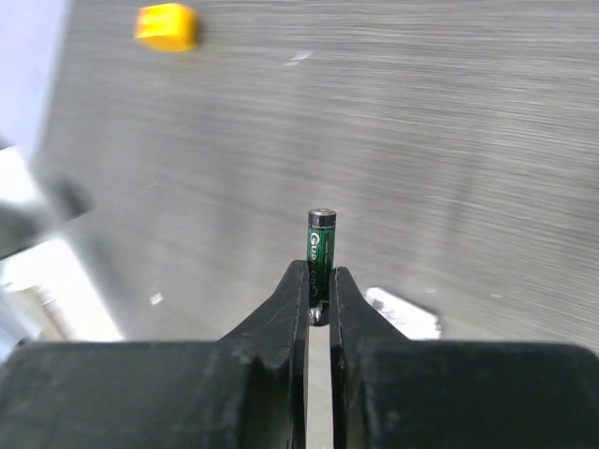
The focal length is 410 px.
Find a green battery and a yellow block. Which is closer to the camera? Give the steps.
Green battery: pixel (320, 215), depth ≈ 14.0 cm
Yellow block: pixel (166, 32), depth ≈ 40.3 cm
Comparison: 14.0 < 40.3
Closer: green battery
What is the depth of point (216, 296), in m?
0.40
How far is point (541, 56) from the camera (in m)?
0.27
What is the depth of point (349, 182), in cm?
33.6
